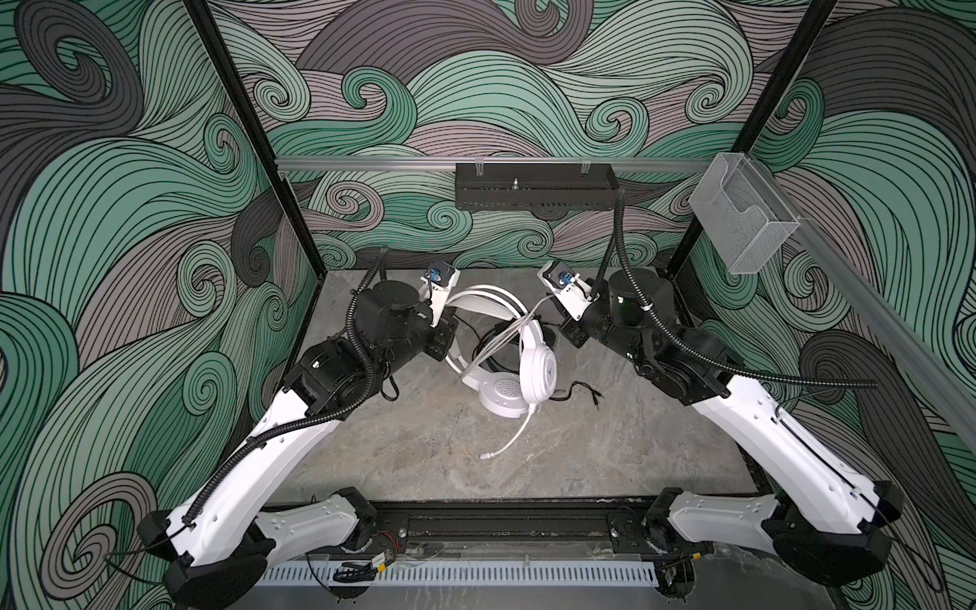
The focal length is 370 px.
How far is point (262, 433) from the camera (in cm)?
39.4
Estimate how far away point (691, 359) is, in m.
0.421
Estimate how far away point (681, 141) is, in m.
0.956
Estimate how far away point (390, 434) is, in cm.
88.6
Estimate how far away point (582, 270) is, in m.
1.269
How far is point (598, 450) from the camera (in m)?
0.865
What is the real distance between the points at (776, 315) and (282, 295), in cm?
127.4
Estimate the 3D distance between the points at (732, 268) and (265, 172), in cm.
118.5
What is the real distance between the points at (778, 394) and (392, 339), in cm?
90.6
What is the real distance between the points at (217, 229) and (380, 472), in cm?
64.0
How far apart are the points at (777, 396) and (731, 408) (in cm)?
61.4
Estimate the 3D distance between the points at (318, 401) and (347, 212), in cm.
85.0
